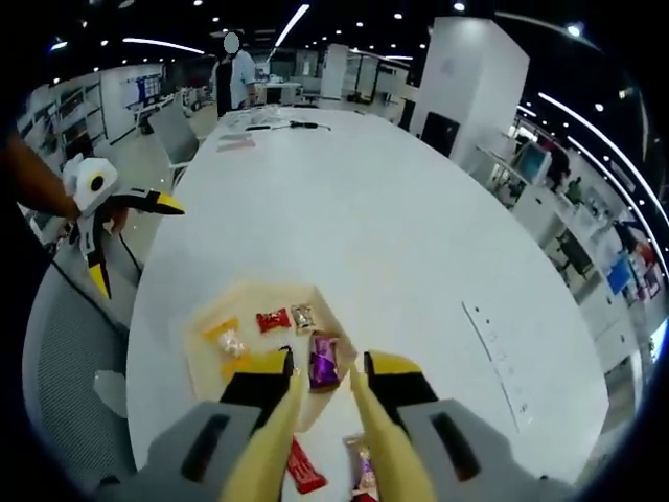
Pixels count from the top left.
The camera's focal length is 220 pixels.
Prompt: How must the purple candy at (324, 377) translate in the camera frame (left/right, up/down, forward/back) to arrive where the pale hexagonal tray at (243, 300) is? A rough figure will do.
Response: Left 0.12 m; up 0.07 m; forward 0.07 m.

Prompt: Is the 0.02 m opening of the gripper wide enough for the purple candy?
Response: No.

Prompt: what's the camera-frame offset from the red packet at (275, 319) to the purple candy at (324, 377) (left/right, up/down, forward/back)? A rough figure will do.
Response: Right 0.07 m; down 0.05 m; back 0.05 m.

